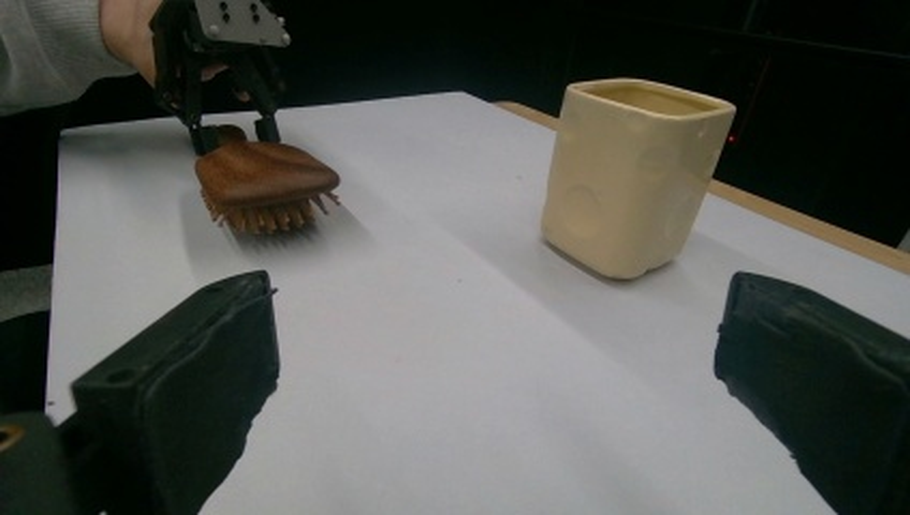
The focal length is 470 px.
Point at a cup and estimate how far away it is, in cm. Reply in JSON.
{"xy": [642, 131], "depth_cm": 24.7}
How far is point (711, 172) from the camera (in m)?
0.288
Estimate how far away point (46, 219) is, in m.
1.154
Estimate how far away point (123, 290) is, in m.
0.269
